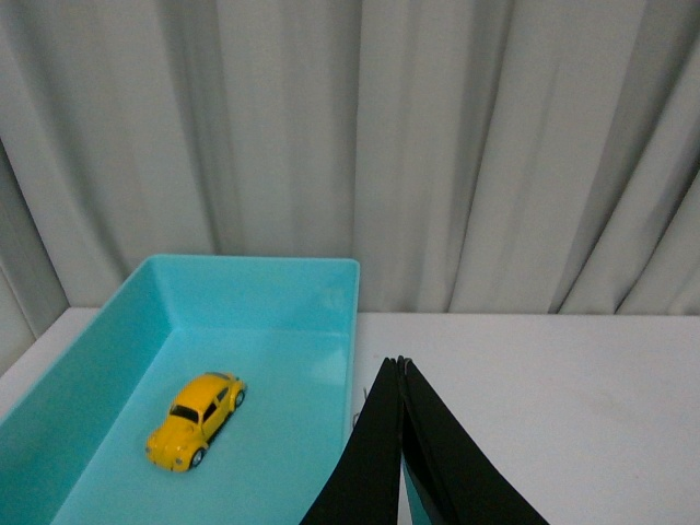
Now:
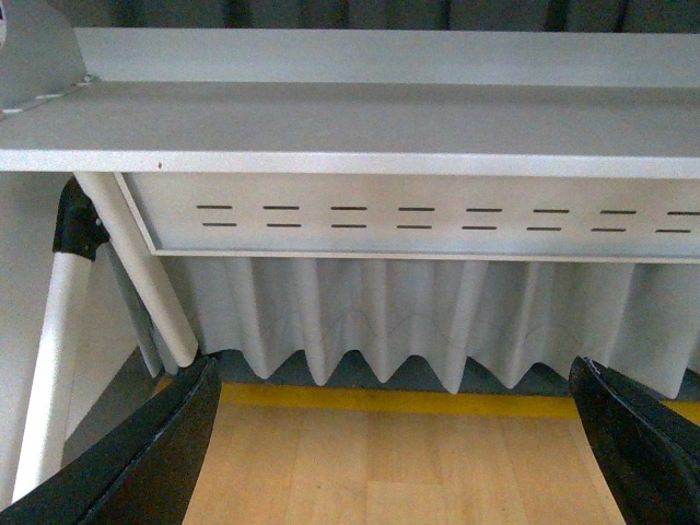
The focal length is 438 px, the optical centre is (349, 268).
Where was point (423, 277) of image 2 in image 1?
hidden
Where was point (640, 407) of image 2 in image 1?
on the gripper
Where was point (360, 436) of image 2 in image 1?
hidden
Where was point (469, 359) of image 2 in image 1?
hidden
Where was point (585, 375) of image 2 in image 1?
on the gripper
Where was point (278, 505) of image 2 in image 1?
out of view
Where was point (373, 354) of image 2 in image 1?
hidden
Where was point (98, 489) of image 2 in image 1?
on the gripper
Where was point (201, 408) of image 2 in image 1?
on the gripper
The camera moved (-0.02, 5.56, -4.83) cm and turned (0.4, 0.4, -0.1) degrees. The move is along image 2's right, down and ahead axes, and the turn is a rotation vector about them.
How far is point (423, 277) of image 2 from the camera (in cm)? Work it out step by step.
In image 1: hidden, so can't triangulate
Depth ≈ 76.2 cm
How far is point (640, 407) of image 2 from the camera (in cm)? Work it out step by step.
In image 1: it moves with the camera, so can't triangulate
Depth ≈ 7.8 cm
